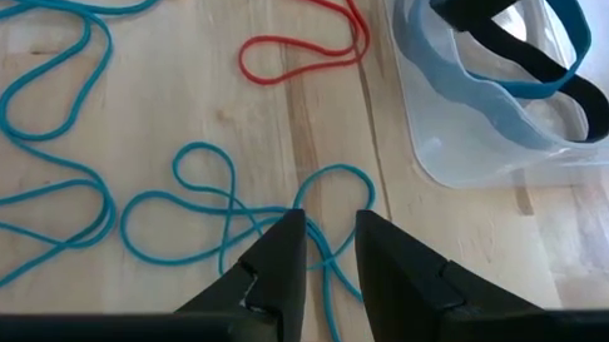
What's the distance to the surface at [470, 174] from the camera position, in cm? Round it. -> 22 cm
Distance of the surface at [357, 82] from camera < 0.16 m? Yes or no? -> no
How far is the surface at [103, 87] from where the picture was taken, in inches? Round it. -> 8 in
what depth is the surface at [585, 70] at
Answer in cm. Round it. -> 27 cm
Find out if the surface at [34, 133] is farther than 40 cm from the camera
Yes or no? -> no
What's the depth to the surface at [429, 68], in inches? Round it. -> 9 in
